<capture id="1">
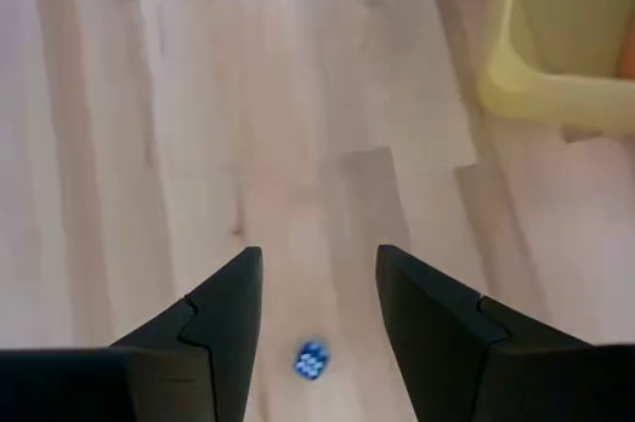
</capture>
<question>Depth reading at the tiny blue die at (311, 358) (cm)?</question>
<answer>19.9 cm</answer>
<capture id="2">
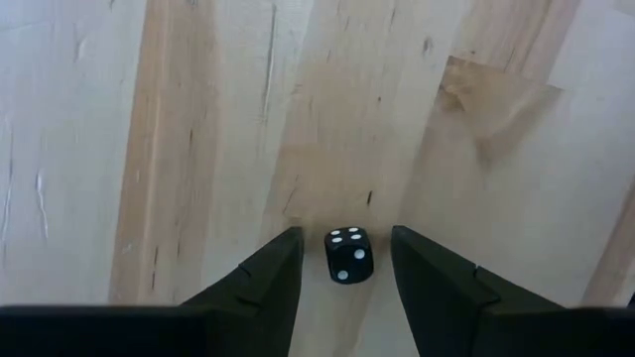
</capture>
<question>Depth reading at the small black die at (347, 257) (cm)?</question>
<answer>10.6 cm</answer>
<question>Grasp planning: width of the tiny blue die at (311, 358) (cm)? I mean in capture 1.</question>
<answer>1.6 cm</answer>
